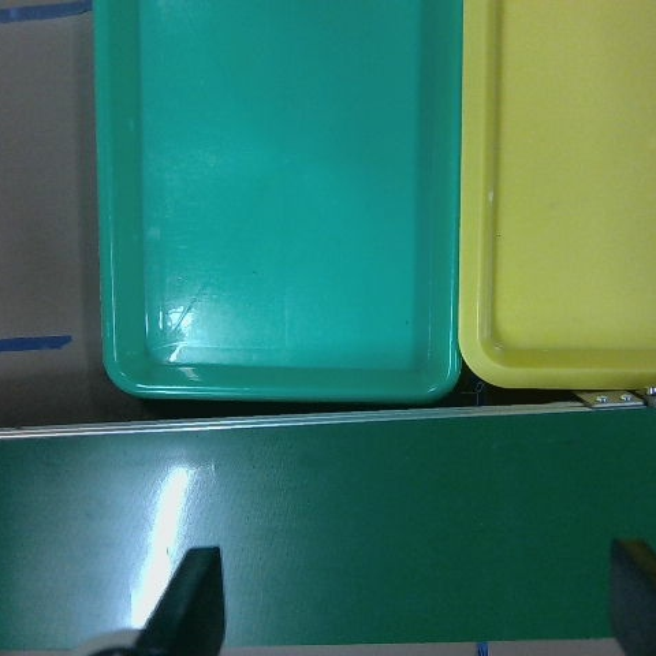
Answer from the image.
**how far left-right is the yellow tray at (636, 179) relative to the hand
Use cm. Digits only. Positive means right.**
17.4

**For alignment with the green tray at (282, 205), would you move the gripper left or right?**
left

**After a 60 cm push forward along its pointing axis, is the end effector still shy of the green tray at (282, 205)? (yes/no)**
no

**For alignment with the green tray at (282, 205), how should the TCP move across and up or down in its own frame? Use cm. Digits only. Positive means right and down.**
[-7.2, -11.2]

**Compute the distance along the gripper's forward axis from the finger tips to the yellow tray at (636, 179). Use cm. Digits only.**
29.6

